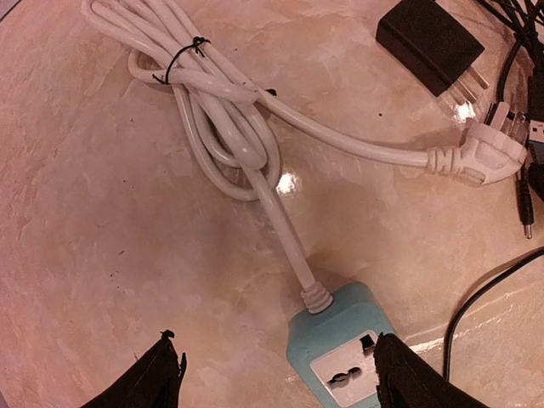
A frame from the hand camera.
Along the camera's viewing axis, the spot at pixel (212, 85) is 0.127 metres out.
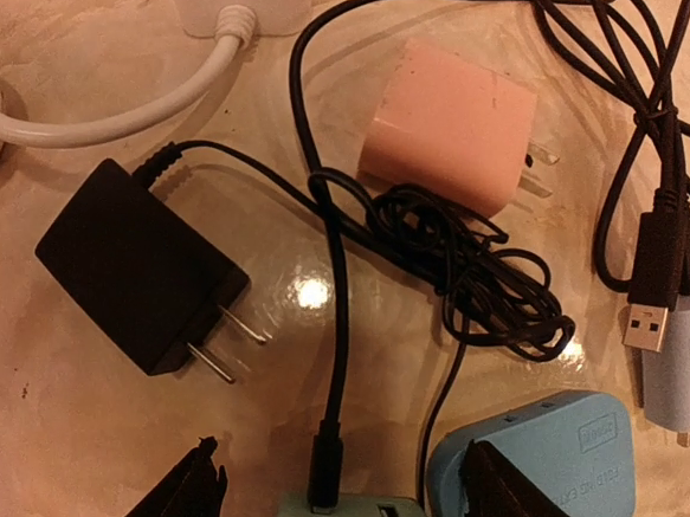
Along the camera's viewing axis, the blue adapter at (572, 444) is 0.099 metres out.
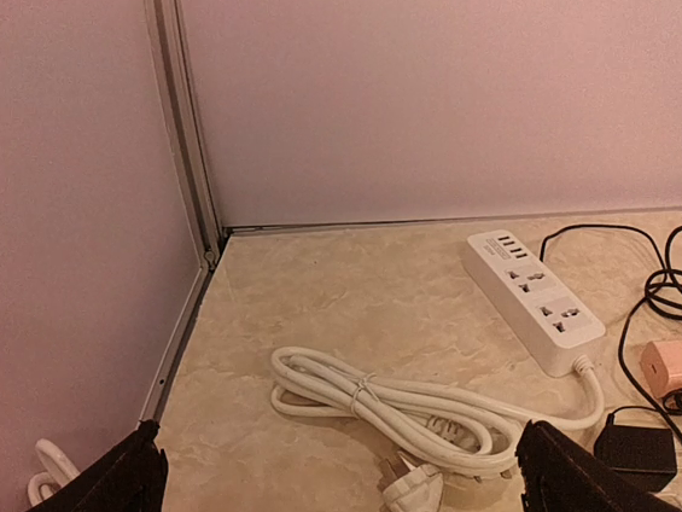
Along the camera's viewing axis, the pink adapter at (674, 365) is 0.233 metres out.
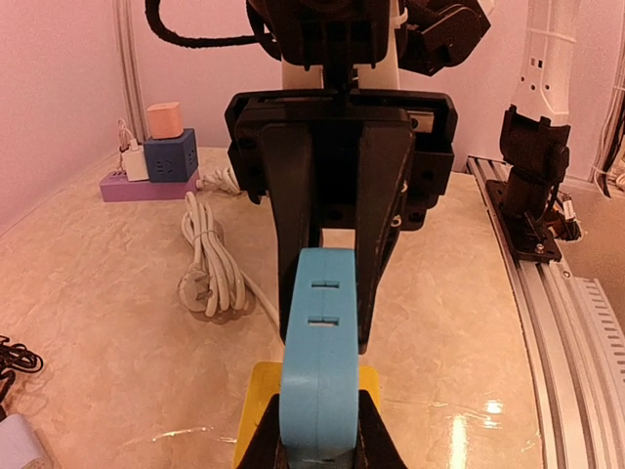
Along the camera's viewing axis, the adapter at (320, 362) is 0.071 metres out.
